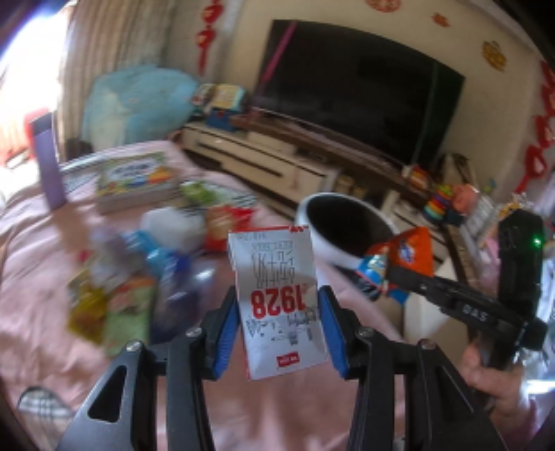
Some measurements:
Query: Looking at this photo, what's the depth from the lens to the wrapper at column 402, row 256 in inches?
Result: Somewhere near 7.2 in.
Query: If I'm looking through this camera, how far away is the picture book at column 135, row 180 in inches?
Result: Depth: 12.2 in.
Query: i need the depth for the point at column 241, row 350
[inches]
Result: 7.3 in.
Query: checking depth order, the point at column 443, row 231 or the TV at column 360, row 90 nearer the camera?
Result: The nearer one is the point at column 443, row 231.
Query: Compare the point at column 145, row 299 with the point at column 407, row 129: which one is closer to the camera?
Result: The point at column 145, row 299, by the look of it.
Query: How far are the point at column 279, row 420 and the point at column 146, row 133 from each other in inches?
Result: It's about 63.2 in.
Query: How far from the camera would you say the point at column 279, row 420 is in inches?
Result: The camera is 5.4 in from the point at column 279, row 420.
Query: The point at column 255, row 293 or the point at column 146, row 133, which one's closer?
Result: That's the point at column 255, row 293.
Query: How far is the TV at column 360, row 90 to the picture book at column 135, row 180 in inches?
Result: They're about 46.0 in apart.
